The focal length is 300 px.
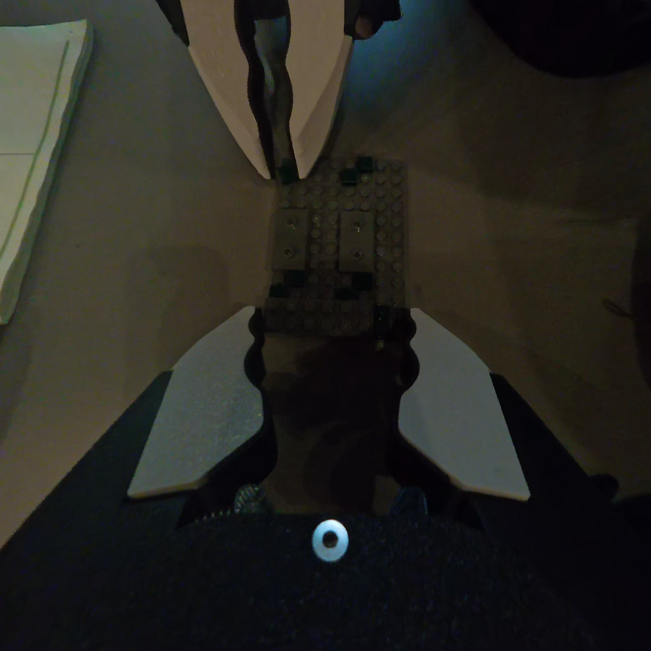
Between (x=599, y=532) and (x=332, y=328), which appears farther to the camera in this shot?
(x=332, y=328)

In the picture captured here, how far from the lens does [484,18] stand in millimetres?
181

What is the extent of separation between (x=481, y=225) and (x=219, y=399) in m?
0.148

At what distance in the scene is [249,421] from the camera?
0.074 meters

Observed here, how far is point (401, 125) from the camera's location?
0.171 meters

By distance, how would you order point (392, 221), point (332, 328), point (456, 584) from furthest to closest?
point (392, 221), point (332, 328), point (456, 584)

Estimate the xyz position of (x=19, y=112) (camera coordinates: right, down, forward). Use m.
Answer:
(-0.187, -0.130, 0.194)

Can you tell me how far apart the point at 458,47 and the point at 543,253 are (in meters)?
0.135

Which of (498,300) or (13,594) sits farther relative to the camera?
(498,300)

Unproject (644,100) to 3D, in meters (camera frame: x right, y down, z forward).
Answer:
(0.170, -0.120, 0.160)

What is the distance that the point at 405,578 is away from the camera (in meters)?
0.044

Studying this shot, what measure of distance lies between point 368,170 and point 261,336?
0.343 ft

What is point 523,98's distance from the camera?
0.167m

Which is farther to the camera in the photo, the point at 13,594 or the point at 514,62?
the point at 514,62

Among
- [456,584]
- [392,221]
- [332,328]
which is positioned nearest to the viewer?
[456,584]

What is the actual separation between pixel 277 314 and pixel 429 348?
7.0 centimetres

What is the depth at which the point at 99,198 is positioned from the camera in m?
0.179

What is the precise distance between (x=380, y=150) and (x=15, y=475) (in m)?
0.244

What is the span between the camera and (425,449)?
6.7cm

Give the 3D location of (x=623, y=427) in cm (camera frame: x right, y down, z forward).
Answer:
(12.8, 4.4, 12.6)

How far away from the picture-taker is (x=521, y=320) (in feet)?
0.462

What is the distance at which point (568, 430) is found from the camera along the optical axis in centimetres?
12.8

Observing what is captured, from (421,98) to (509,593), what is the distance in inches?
8.47
